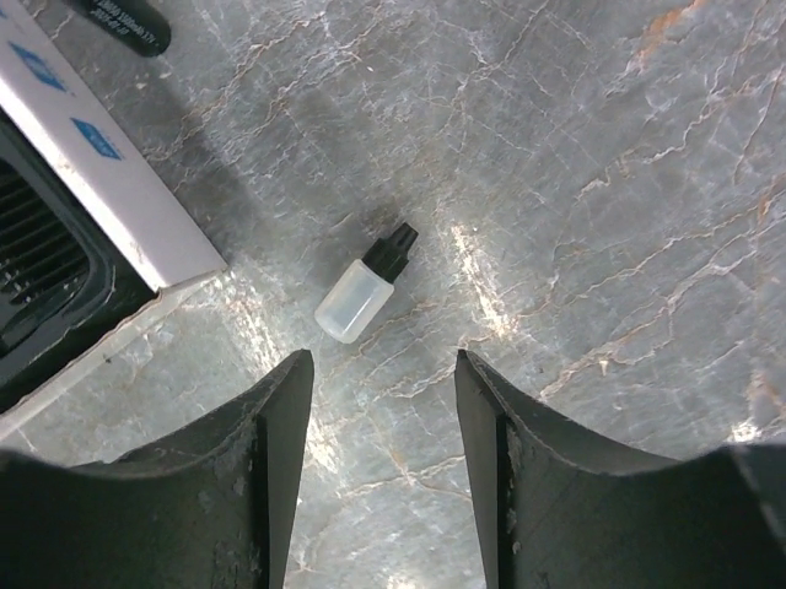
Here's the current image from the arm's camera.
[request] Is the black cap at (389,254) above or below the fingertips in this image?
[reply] The black cap at (389,254) appears above the fingertips in the image.
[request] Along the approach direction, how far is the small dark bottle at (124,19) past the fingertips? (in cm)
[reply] 9.7cm along the approach axis.
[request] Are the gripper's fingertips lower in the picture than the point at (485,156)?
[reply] Yes.
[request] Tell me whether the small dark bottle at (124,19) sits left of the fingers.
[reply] Yes
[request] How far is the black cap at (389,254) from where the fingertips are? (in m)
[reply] 0.057m away.
